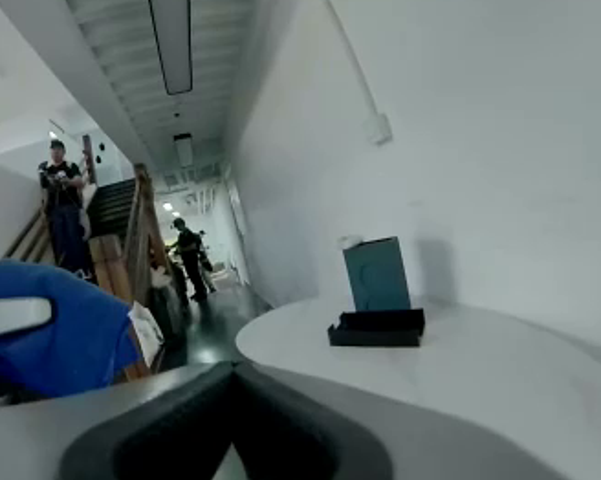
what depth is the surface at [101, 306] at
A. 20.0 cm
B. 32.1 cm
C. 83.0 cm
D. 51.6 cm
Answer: A. 20.0 cm
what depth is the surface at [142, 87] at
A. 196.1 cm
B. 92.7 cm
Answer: A. 196.1 cm
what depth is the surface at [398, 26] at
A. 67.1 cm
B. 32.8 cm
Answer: A. 67.1 cm
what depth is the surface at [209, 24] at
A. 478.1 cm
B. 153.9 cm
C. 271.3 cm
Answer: B. 153.9 cm
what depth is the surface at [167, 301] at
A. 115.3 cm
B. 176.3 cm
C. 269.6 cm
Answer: C. 269.6 cm
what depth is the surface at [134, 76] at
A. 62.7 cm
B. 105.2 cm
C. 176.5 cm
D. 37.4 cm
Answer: C. 176.5 cm
